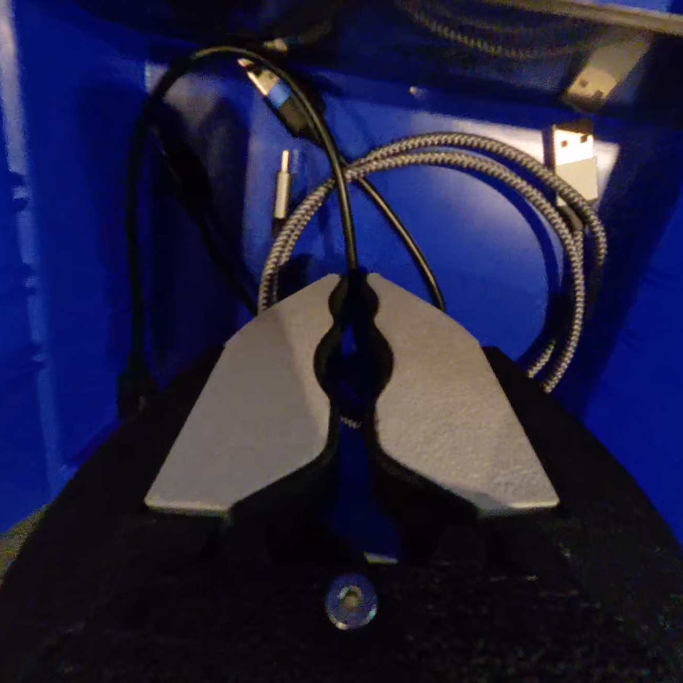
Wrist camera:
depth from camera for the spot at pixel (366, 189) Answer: Around 137 millimetres.
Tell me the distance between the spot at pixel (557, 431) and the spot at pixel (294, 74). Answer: Around 127 millimetres.
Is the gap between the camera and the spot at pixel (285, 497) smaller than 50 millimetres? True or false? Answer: False.
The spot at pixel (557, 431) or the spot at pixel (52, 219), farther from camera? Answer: The spot at pixel (52, 219).
